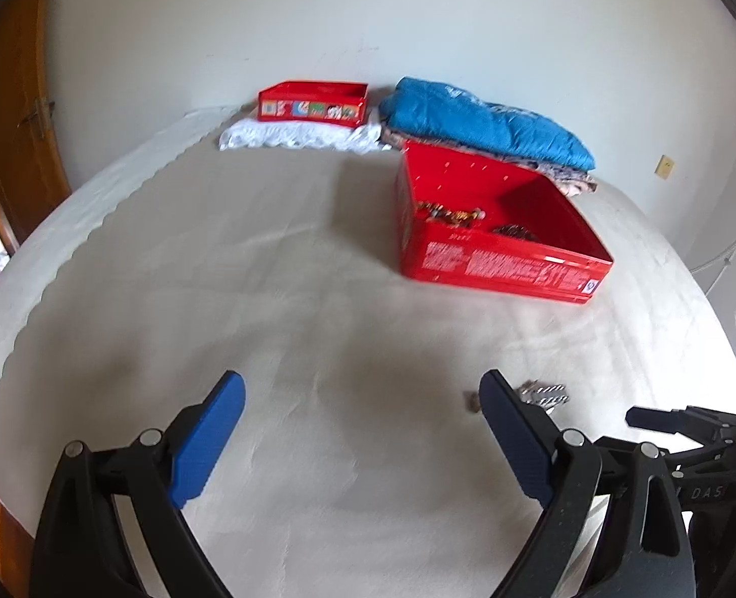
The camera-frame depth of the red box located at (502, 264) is 28.0 centimeters.
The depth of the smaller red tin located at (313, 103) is 52.7 centimeters.
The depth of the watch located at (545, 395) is 22.0 centimeters.
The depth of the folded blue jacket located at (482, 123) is 50.4 centimeters.
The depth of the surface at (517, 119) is 51.2 centimeters.
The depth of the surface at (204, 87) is 66.8 centimeters.
